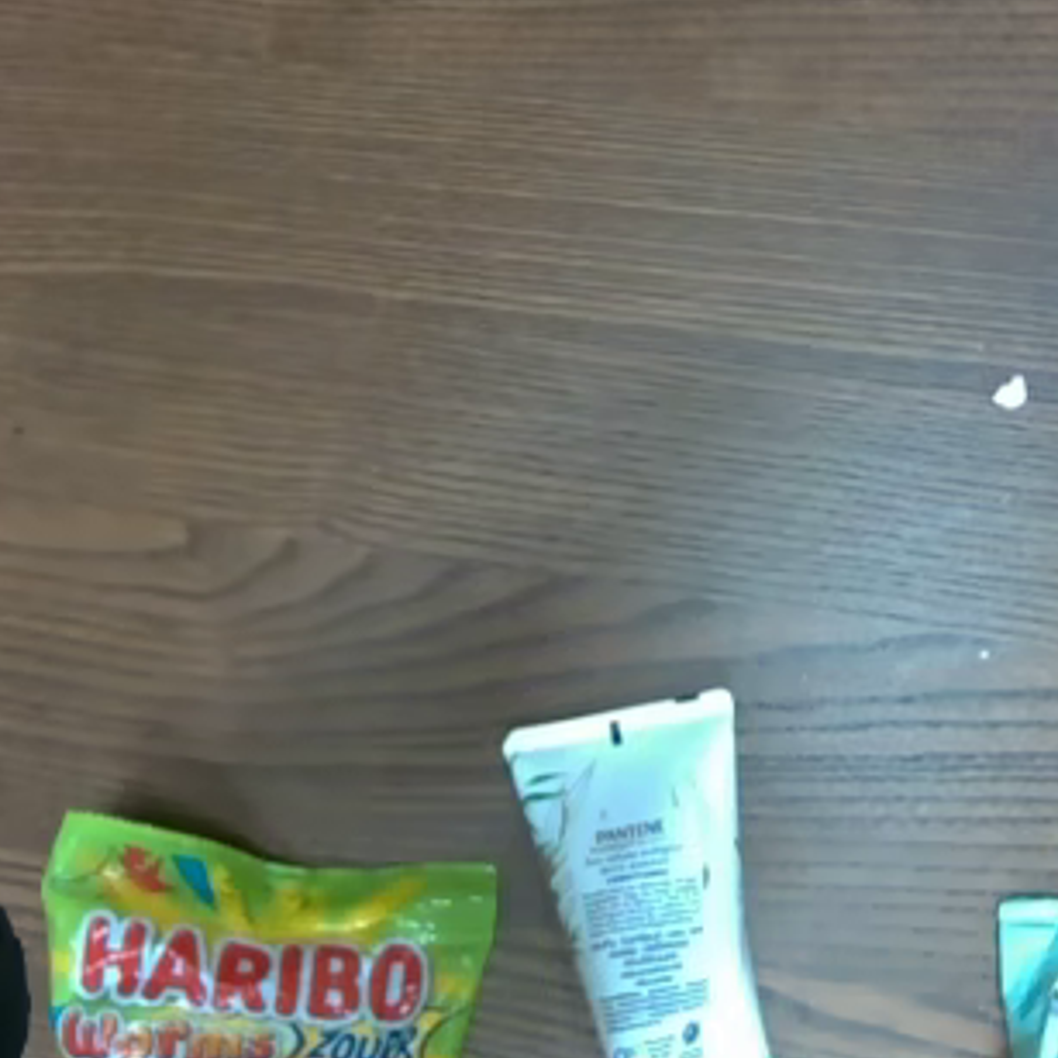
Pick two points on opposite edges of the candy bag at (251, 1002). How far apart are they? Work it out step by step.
Physical span ≈ 12.9 cm
Edge pixels: (53, 1002), (473, 1002)
Span in the image = 473 - 53 = 420 px
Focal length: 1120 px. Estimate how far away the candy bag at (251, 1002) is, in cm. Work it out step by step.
Depth = focal length × physical span / span in the image = 1120 × 12.9 / 420 = 34.4 cm
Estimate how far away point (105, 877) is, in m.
0.347
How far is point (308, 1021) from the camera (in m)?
0.352
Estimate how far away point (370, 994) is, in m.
0.357
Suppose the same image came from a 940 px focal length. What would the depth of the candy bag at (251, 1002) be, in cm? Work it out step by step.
Depth = focal length × physical span / span in the image = 940 × 12.9 / 420 = 28.9 cm
